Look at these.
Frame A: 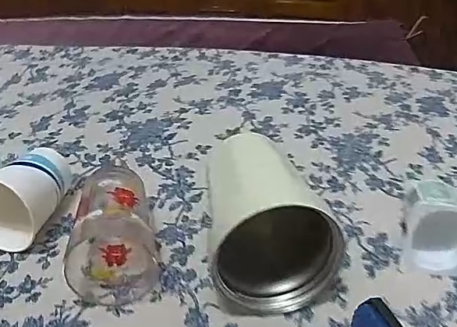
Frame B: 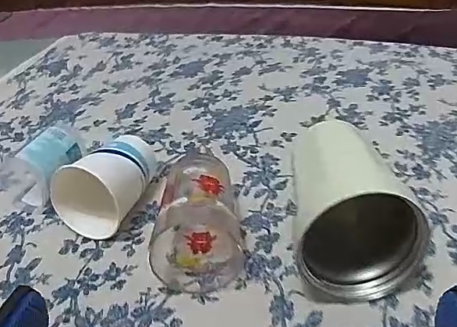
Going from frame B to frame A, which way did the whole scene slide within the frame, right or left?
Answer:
left
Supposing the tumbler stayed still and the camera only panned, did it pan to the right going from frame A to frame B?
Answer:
no
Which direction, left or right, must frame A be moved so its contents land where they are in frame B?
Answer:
right
